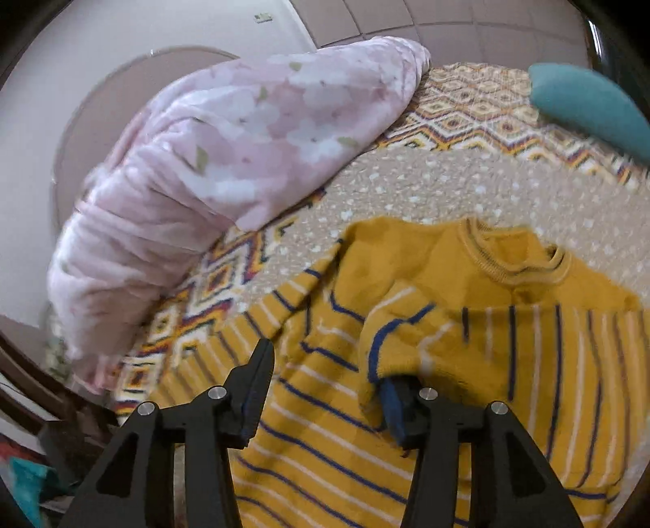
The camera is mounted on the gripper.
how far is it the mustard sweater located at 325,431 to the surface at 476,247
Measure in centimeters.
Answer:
Estimated: 22.4 cm.
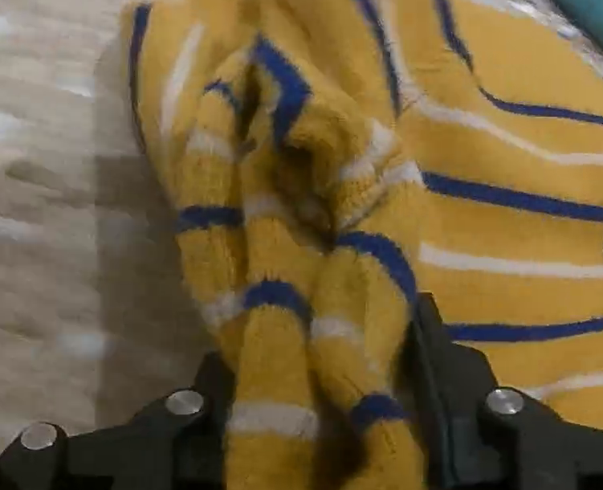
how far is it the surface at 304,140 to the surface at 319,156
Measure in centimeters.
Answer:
Estimated: 0.5 cm.
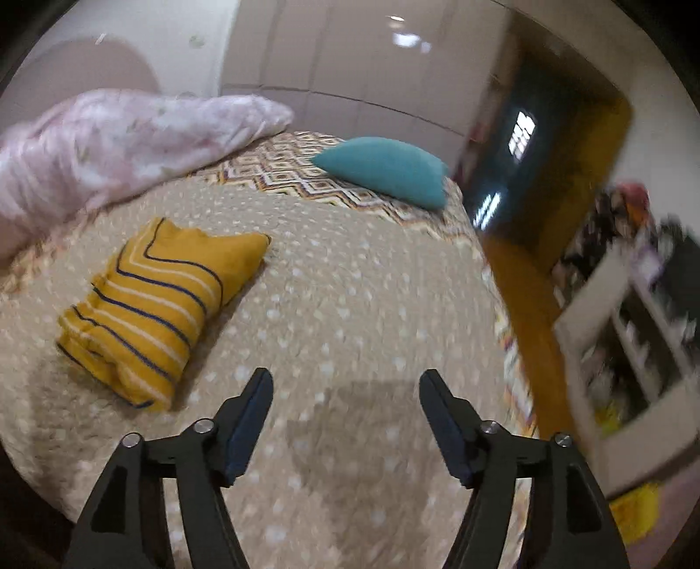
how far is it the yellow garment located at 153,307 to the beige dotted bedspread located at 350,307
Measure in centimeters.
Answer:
Estimated: 25.5 cm.
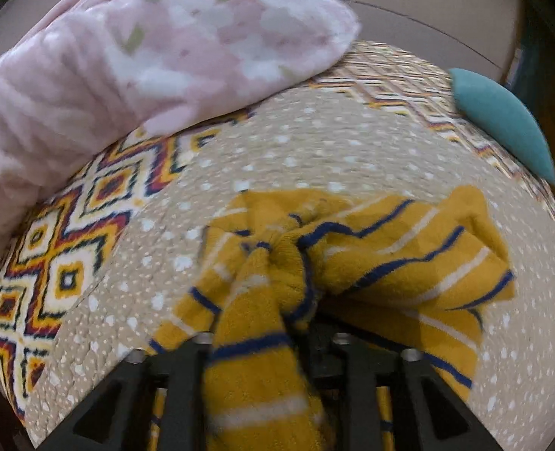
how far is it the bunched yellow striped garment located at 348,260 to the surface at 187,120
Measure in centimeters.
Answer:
Estimated: 27.5 cm.
